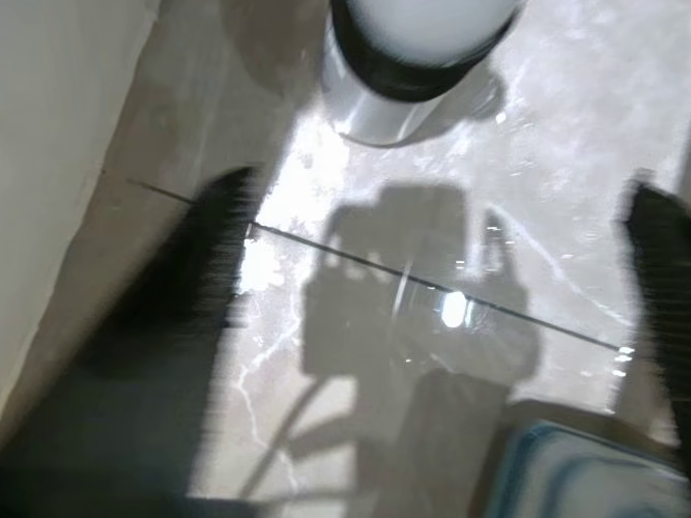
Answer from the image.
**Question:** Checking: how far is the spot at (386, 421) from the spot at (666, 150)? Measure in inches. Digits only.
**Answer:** 8.6

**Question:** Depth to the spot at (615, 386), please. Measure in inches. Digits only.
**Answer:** 14.4

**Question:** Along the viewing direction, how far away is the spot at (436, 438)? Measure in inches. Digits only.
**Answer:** 14.4

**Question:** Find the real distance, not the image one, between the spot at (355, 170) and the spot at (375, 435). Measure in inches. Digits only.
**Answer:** 5.7

